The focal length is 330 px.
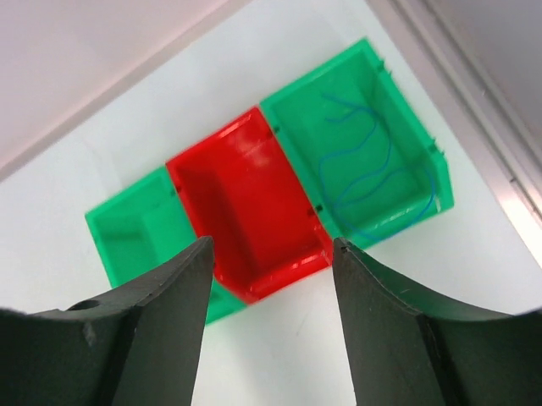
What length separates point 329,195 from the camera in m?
0.38

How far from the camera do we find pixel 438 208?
322mm

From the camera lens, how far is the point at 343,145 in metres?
0.38

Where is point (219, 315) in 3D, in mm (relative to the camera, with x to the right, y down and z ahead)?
(-63, 127, 380)

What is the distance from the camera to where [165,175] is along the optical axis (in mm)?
360

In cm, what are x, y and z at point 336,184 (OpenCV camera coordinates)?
(7.1, -2.4, 38.3)

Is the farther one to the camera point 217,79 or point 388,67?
point 217,79

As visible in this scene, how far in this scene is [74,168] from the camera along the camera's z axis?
0.49m

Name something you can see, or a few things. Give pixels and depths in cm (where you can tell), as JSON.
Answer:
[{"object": "red bin", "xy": [255, 212], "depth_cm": 40.7}, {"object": "thin blue cable", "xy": [373, 174]}]

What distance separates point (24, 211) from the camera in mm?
517

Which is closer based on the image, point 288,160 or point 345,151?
point 288,160

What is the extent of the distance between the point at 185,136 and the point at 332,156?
0.20 metres

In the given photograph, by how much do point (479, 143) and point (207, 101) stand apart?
1.095 feet

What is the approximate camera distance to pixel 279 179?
40.1 centimetres

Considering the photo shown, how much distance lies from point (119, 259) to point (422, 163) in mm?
347

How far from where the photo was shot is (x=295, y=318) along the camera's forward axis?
15.30 inches

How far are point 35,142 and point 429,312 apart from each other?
2.067 feet

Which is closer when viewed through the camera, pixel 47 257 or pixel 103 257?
pixel 103 257
